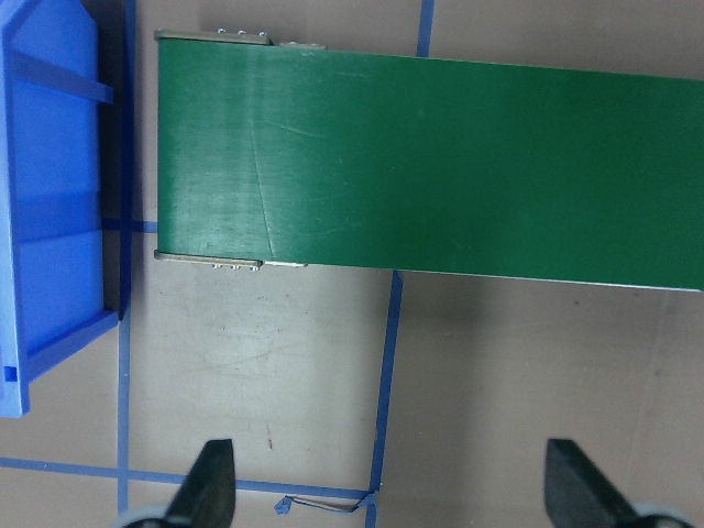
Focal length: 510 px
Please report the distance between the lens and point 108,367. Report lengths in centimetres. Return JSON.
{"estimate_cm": 46.6}

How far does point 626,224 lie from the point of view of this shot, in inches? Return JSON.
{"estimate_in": 14.6}

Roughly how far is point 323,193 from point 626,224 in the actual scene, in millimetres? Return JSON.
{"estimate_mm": 221}

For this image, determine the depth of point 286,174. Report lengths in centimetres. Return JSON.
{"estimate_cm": 36.6}

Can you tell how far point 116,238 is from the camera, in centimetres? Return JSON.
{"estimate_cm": 44.4}

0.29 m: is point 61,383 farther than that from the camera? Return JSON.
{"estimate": true}

